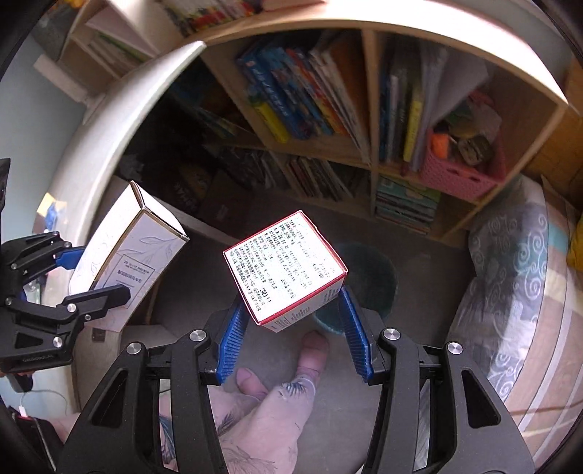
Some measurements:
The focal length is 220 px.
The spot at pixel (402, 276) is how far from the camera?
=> 75 cm
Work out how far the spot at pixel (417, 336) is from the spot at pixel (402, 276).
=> 24 cm
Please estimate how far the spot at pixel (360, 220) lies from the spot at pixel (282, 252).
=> 80 cm
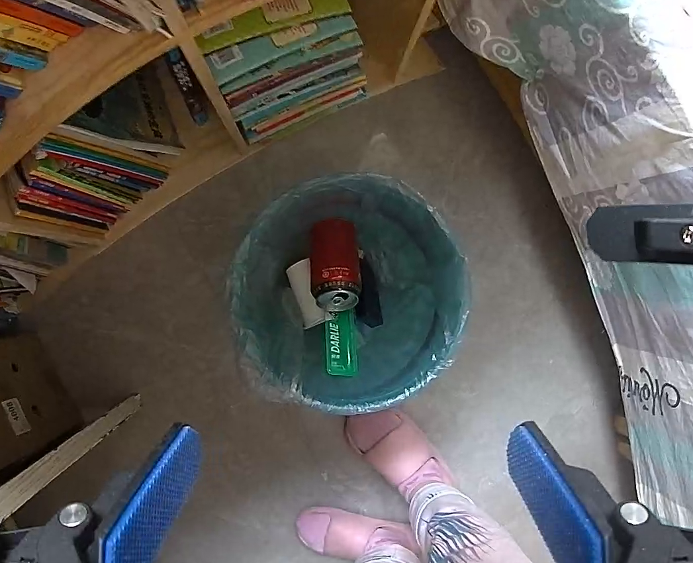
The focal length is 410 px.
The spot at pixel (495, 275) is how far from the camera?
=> 70 cm
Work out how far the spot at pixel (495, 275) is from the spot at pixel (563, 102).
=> 34 cm
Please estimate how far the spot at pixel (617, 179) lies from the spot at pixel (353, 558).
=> 73 cm
